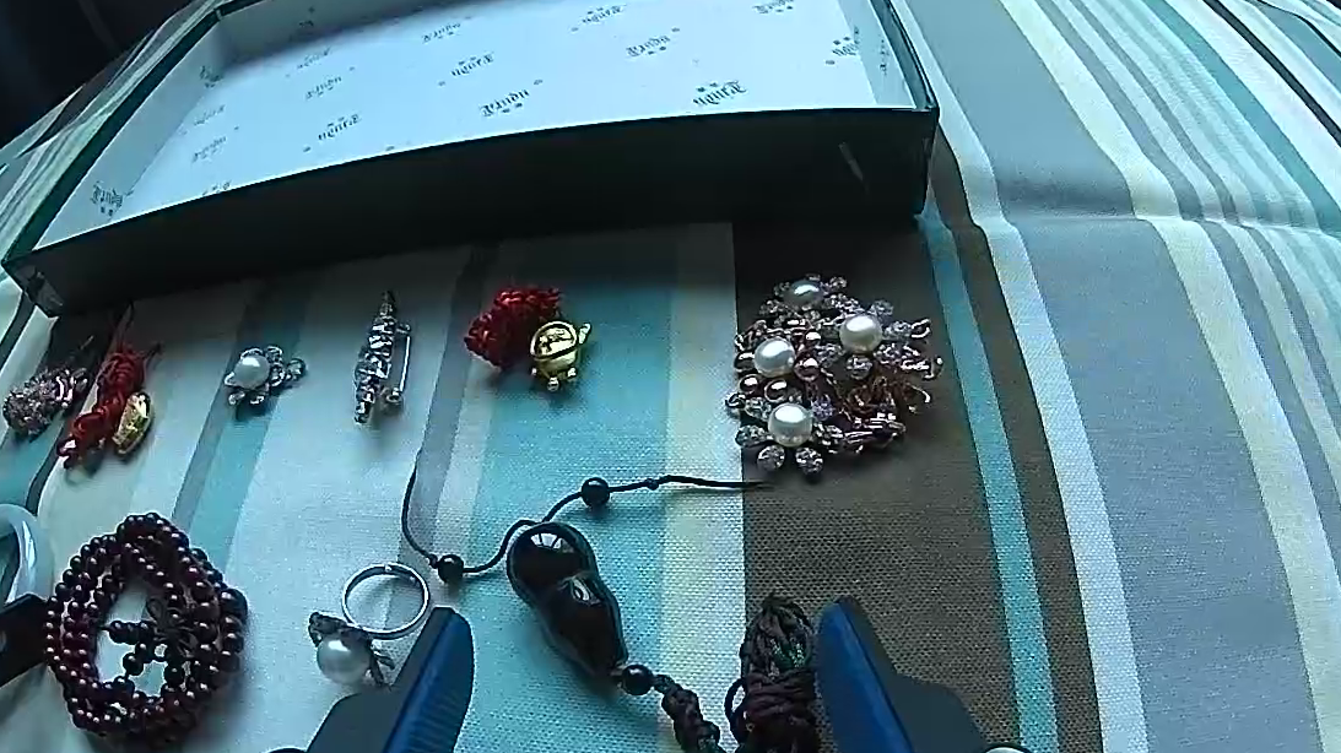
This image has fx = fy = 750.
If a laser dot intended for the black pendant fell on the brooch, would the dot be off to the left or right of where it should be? Right
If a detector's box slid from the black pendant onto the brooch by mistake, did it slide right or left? Right
